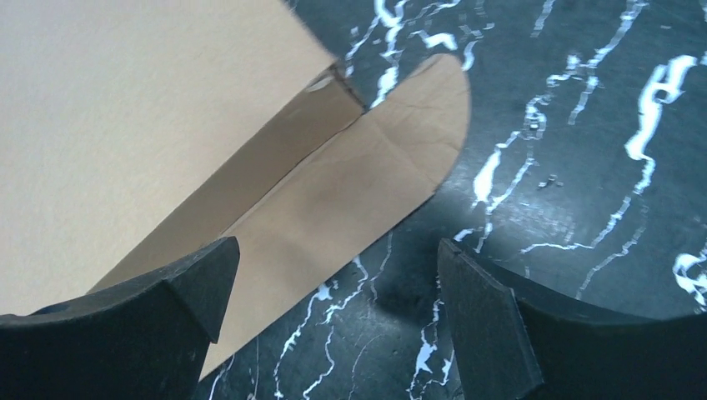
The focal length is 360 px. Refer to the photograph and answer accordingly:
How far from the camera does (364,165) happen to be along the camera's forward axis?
20.3 cm

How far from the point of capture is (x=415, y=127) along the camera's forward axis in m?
0.196

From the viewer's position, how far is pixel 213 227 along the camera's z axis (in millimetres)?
202

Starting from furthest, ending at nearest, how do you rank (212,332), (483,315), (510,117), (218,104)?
1. (510,117)
2. (218,104)
3. (212,332)
4. (483,315)

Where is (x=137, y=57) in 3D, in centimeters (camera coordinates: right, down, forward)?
(-9.9, -6.6, 16.3)

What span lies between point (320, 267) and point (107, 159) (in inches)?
4.66

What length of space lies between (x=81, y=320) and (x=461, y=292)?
100 millimetres

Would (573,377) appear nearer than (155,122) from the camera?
Yes

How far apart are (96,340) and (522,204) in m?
0.180

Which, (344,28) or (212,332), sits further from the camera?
(344,28)

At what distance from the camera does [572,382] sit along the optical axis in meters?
0.062

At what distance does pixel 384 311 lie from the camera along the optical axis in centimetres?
20.0

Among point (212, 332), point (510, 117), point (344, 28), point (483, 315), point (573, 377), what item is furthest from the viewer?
point (344, 28)

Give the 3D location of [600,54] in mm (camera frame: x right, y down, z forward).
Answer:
(122, -74, 176)

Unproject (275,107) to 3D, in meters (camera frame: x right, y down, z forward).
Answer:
(-0.032, -0.039, 0.146)

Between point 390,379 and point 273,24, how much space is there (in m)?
0.186

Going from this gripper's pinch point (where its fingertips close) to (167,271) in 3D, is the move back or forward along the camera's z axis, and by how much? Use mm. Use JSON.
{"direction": "back", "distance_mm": 45}

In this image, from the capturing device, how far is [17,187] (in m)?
0.179

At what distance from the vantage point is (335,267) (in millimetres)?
206

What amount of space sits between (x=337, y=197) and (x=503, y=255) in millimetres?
94

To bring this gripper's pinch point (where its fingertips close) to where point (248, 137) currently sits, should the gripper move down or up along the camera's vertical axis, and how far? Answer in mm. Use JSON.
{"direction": "up", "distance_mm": 45}

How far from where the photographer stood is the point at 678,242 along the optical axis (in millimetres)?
168

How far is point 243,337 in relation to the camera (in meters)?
0.219

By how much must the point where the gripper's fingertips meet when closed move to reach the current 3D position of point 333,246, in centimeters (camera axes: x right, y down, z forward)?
(-0.4, 0.7, 5.7)

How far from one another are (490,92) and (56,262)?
23.3 centimetres

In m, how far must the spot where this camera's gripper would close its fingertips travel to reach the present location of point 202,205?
0.069

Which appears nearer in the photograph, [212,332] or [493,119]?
[212,332]
